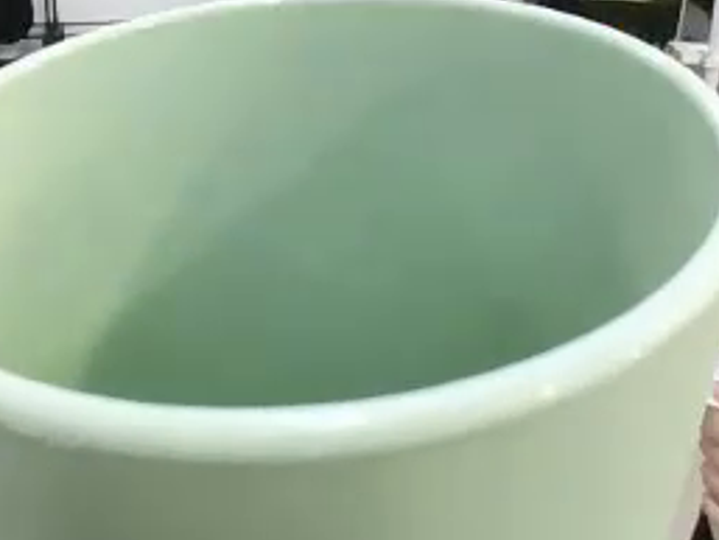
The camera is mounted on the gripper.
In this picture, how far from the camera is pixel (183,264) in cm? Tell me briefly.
13 centimetres, roughly.
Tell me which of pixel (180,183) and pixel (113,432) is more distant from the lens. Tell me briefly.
Farther: pixel (180,183)
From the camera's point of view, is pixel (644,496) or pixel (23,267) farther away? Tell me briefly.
pixel (23,267)
